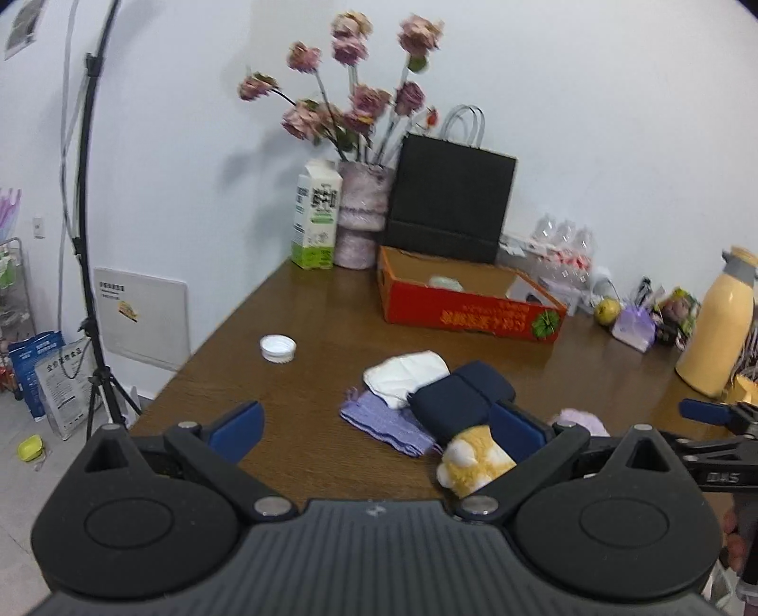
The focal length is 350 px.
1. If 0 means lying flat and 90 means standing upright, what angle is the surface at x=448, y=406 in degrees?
~12 deg
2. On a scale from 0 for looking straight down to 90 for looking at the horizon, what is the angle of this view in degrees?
~68 deg
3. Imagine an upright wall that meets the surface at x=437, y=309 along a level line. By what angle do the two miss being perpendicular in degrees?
~87 deg
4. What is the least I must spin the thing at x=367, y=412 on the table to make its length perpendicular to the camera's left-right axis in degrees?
~63 deg
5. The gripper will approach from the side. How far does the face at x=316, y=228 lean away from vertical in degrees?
~1 deg
